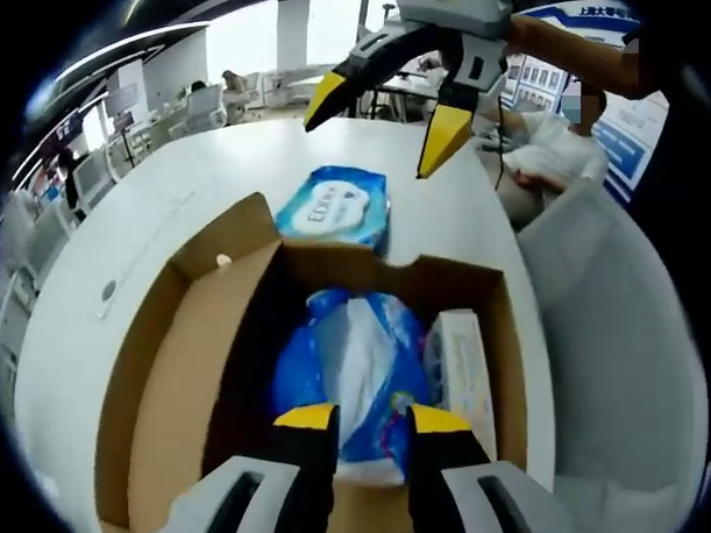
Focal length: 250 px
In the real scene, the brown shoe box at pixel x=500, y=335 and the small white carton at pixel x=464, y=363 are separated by 31 mm, point to point.
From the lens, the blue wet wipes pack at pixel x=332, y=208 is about 272 mm away.
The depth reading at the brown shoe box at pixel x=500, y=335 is 133 mm.
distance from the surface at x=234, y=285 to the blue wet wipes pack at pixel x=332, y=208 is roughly 150 mm
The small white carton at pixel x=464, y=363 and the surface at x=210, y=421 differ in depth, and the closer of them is the surface at x=210, y=421.
